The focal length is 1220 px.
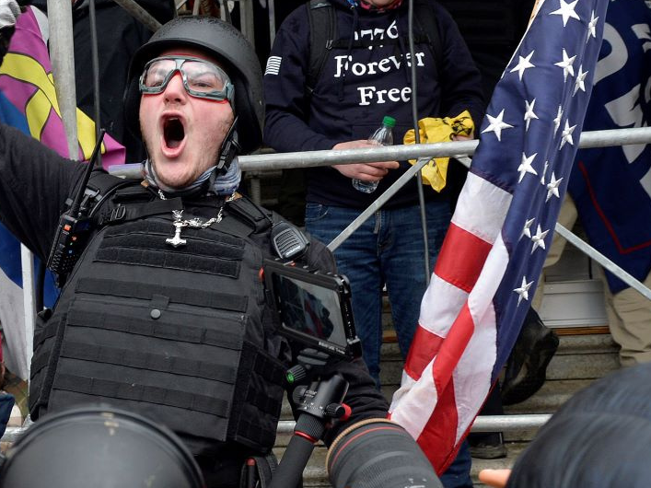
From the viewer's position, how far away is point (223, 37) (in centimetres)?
286

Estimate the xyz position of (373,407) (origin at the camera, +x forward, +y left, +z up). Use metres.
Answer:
(2.50, -0.09, -0.33)

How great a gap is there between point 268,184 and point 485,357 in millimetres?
3478

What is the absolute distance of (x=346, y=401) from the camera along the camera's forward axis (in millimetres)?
2471

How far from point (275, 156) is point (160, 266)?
3.55ft

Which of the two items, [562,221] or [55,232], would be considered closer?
[55,232]

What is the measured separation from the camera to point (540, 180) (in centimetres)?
298

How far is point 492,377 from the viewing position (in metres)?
3.00

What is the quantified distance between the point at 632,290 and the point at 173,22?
8.86 feet

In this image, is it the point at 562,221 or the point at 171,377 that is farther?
the point at 562,221

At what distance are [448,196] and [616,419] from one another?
348 centimetres

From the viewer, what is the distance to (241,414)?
96.2 inches

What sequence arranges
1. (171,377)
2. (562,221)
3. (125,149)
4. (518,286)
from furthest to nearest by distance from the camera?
(562,221)
(125,149)
(518,286)
(171,377)

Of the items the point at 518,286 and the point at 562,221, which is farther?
the point at 562,221

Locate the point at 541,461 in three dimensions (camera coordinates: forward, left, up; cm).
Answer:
(99, -17, -17)

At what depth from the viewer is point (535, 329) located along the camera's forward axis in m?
4.84

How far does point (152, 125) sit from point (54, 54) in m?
0.88

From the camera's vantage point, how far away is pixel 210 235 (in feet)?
8.72

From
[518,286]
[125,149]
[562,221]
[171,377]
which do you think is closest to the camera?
[171,377]

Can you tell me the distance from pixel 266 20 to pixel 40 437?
5.71 meters

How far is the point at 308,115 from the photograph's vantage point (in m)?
4.40

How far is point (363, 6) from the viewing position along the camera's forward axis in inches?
173

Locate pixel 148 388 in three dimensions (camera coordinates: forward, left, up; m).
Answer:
(2.43, 0.36, -0.29)
